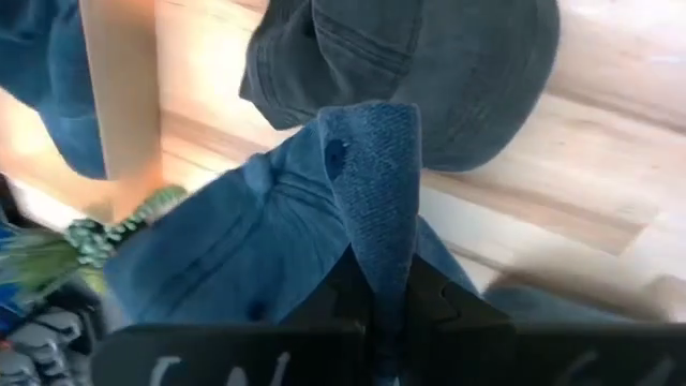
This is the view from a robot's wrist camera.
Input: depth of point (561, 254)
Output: around 26.6 centimetres
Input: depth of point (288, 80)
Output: around 22.2 centimetres
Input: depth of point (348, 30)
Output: around 18.7 centimetres
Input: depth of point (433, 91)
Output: around 20.3 centimetres
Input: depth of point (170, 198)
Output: around 38.6 centimetres
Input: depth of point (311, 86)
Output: around 21.8 centimetres
